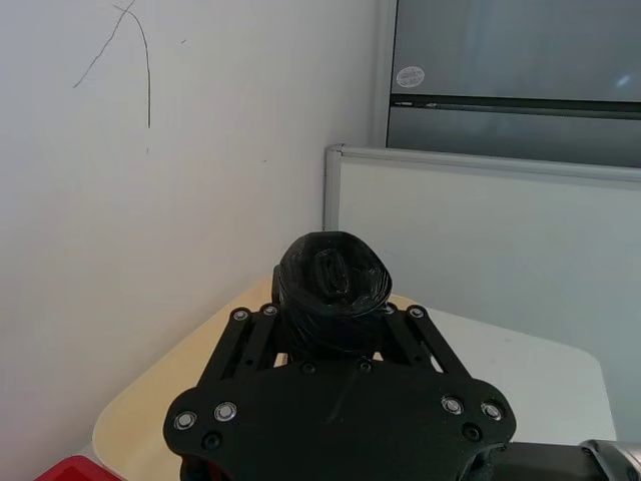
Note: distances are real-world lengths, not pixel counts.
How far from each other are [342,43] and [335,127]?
6.27 inches

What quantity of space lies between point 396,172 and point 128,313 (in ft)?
1.746

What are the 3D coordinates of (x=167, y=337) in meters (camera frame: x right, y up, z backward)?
(-0.196, -0.131, -0.500)

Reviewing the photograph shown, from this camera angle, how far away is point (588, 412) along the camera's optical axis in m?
0.489

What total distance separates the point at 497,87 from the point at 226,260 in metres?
0.737

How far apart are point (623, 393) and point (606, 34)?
0.721m

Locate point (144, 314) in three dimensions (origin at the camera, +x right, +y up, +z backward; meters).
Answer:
(-0.205, -0.092, -0.456)

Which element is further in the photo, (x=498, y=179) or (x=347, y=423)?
(x=498, y=179)

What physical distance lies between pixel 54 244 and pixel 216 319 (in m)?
0.241

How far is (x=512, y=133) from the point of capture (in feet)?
3.042

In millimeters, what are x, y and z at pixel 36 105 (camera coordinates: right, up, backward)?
(-221, 100, -302)

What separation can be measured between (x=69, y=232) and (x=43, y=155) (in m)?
0.071

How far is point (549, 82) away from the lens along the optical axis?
0.867 m

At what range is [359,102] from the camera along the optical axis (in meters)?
0.905

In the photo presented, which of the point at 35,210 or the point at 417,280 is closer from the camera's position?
the point at 35,210

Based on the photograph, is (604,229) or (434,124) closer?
(604,229)

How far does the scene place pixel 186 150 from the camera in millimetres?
458

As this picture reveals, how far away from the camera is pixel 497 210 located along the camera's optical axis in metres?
0.724

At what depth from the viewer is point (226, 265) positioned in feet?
1.922

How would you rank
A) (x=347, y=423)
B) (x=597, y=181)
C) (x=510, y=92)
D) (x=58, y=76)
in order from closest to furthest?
(x=347, y=423), (x=58, y=76), (x=597, y=181), (x=510, y=92)

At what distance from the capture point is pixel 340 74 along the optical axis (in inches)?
30.59

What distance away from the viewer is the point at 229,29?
0.475 meters

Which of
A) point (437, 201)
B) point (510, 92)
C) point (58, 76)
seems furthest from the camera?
point (510, 92)
